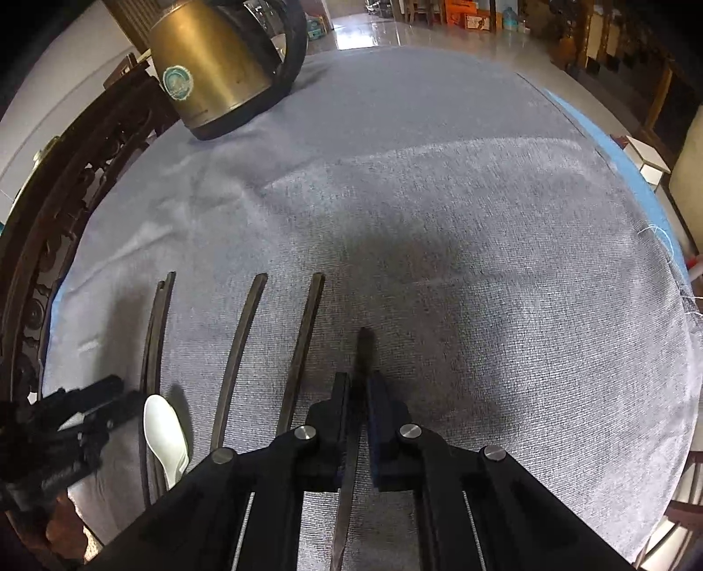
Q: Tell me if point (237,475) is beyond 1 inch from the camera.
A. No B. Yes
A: B
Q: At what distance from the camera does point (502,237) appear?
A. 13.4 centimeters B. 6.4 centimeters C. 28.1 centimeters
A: A
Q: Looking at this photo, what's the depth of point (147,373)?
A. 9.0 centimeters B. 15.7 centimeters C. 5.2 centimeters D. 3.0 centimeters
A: B
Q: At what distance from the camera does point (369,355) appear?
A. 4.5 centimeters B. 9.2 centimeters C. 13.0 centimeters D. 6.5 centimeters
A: C
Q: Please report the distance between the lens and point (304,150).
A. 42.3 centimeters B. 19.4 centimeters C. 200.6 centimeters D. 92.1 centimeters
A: B
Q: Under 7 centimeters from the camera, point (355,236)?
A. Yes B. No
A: B
